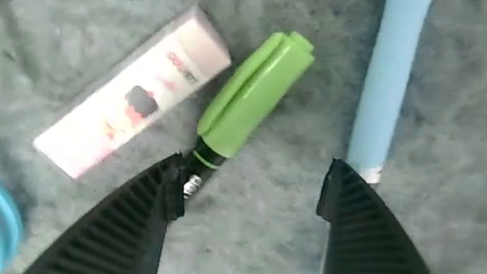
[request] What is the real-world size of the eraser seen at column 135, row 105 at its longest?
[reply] 6.4 centimetres
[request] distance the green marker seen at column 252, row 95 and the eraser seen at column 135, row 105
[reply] 3.4 centimetres
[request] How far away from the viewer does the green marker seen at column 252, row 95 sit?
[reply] 11.6 centimetres
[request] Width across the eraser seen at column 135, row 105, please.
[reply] 1.7 centimetres
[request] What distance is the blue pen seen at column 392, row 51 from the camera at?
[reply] 11.4 centimetres
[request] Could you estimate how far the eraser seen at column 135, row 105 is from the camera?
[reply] 11.7 centimetres
